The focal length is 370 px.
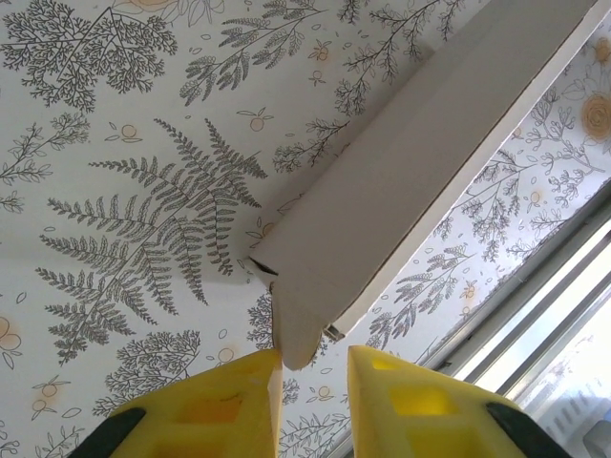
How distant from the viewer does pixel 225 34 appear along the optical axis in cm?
22.2

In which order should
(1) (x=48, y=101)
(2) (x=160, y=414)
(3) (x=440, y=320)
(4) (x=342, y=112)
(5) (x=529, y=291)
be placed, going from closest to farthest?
(2) (x=160, y=414), (1) (x=48, y=101), (4) (x=342, y=112), (3) (x=440, y=320), (5) (x=529, y=291)

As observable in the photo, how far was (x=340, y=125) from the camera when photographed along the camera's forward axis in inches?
9.69

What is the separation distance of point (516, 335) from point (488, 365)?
3.5cm

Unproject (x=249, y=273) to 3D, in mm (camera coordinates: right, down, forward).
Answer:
(-37, 27, 232)

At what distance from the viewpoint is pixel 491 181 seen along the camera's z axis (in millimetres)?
284

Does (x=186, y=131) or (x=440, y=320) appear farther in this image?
(x=440, y=320)

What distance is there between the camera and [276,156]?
23.4 centimetres

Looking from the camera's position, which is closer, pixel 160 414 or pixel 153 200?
pixel 160 414

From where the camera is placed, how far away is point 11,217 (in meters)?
0.19

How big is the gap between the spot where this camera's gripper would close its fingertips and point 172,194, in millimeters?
158

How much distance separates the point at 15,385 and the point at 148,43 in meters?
0.20

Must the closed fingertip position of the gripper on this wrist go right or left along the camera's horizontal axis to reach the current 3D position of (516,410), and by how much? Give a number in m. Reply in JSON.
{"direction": "right", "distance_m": 0.033}

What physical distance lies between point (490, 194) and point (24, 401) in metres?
0.33

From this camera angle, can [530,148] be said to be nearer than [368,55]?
No

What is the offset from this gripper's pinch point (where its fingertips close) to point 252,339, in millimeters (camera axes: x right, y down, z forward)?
(-37, 35, 141)

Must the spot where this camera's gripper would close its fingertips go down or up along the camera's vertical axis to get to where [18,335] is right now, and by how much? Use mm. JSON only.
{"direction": "down", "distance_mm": 22}

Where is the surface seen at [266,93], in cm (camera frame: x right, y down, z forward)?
(-2.6, -8.5, 23.1)

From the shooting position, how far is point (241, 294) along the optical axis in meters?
0.23

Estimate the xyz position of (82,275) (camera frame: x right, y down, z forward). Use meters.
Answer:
(-0.126, 0.025, 0.205)

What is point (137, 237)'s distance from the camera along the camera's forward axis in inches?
8.37

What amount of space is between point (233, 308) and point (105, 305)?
72 millimetres

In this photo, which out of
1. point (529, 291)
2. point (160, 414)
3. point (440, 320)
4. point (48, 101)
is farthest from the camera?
point (529, 291)

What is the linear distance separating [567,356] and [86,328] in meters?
0.37

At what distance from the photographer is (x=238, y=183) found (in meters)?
0.23

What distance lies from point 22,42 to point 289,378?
0.799ft

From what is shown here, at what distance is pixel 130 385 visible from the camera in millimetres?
215
